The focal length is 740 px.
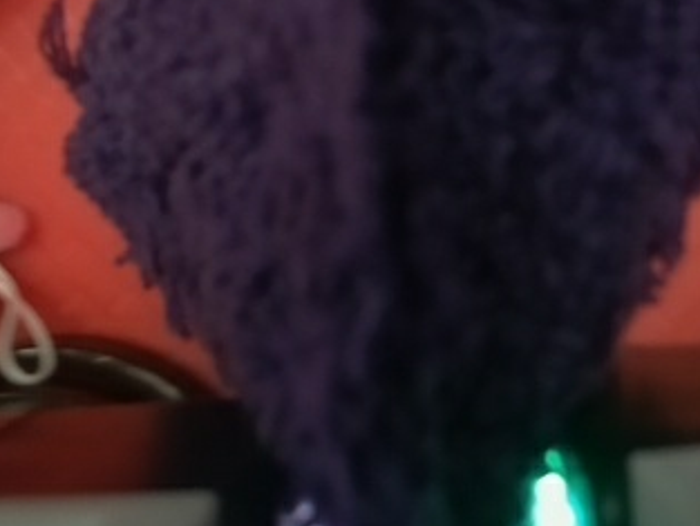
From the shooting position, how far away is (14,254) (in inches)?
6.51

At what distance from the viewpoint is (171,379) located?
0.515 ft

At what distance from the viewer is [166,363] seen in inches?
6.34

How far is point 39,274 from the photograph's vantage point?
0.165 metres

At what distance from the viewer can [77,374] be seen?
153 mm
